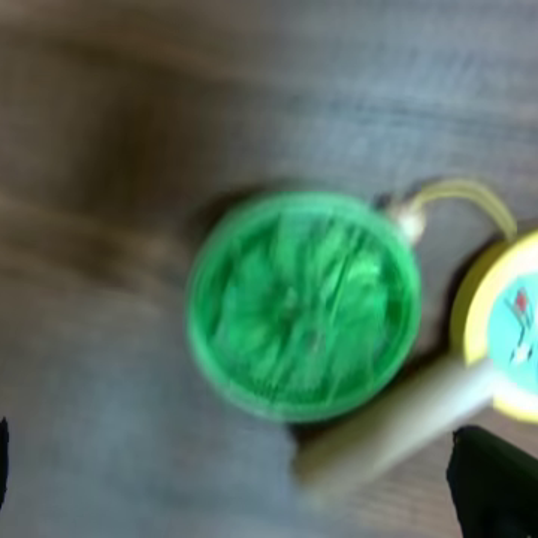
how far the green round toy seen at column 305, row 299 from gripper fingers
Around 3.3 centimetres.
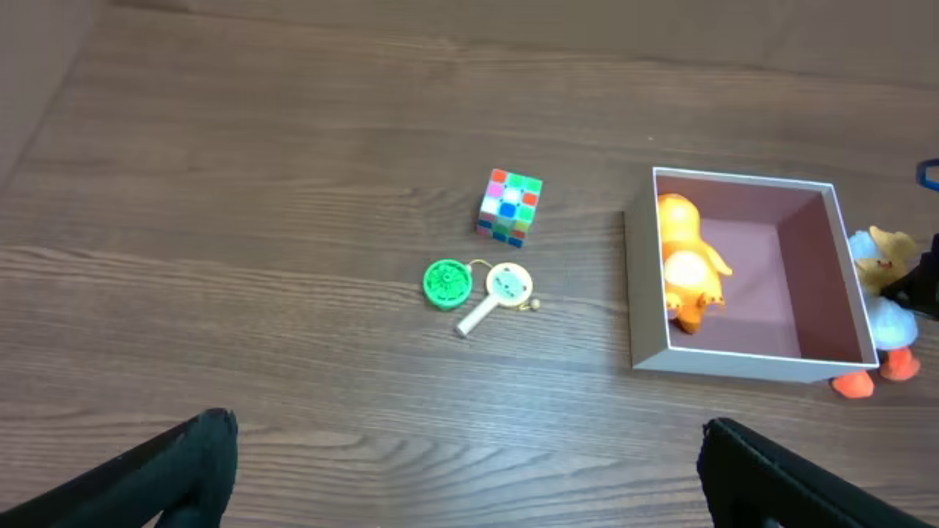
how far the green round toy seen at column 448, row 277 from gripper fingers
Around 41.2 centimetres.
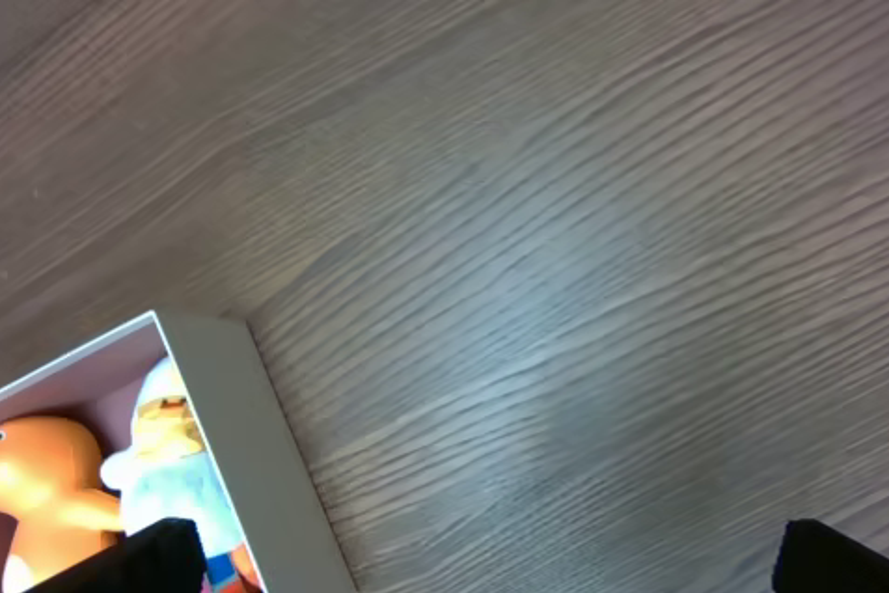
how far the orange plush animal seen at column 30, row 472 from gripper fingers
Around 38.2 centimetres.
